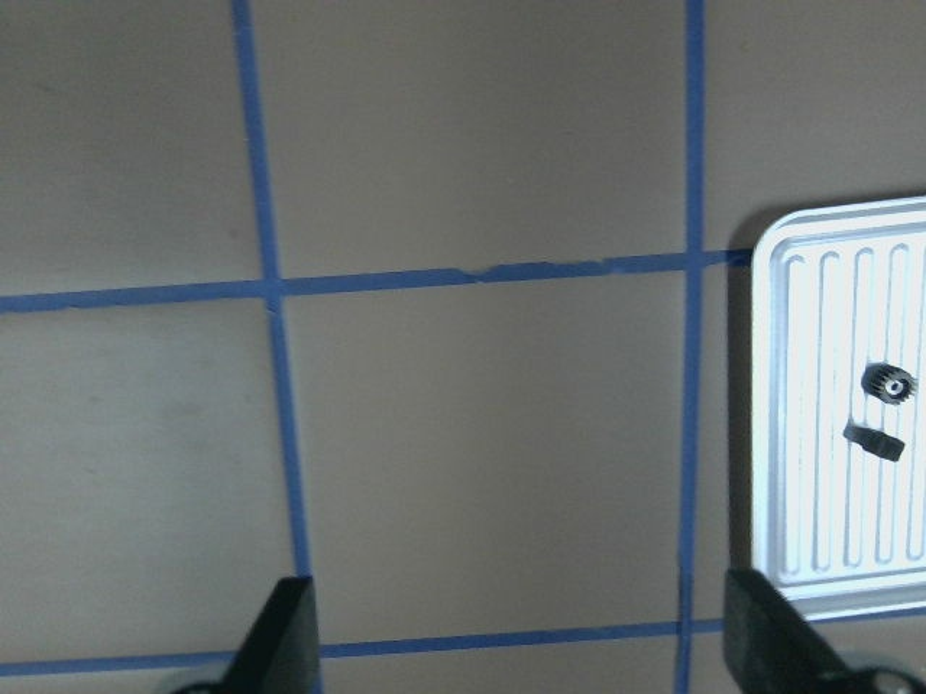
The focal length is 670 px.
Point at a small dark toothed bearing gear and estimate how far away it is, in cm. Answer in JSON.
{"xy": [886, 382], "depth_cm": 39.3}
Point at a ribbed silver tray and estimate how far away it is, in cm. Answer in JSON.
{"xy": [837, 271], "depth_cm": 38.9}
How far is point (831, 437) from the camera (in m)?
0.412
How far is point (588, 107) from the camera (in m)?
0.366
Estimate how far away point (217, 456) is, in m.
0.407
